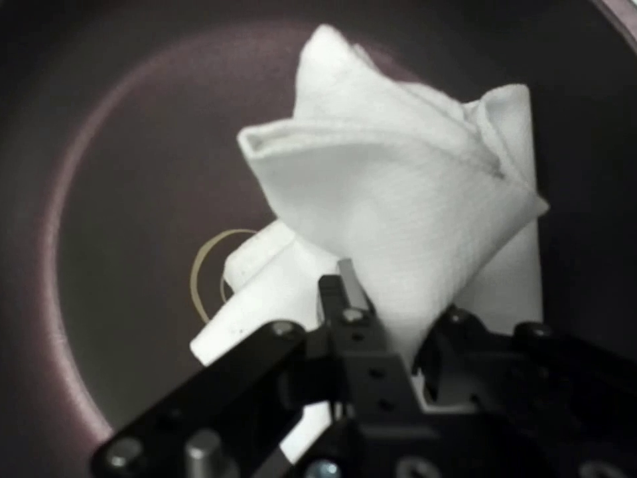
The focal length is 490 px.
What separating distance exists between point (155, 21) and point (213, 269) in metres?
0.116

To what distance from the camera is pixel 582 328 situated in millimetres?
173

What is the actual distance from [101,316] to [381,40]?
0.191m

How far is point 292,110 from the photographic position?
0.208 metres

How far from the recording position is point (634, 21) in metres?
0.129

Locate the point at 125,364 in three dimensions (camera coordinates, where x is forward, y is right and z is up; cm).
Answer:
(24.8, -10.1, -6.5)

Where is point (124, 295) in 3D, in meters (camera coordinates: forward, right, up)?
(0.244, -0.100, -0.029)

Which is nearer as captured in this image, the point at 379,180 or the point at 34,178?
the point at 379,180

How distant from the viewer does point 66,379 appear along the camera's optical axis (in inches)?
10.05

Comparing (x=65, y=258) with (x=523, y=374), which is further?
(x=65, y=258)

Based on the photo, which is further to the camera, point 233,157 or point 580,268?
point 233,157

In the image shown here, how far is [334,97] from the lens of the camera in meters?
0.149

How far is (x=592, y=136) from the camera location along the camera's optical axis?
0.507 ft

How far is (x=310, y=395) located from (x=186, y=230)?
131mm

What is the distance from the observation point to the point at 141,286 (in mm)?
240

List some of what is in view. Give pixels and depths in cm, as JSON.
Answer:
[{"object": "white cloth", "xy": [417, 199], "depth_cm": 13.5}]

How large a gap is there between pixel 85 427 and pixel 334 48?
229 millimetres

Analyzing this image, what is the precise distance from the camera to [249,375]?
0.334ft
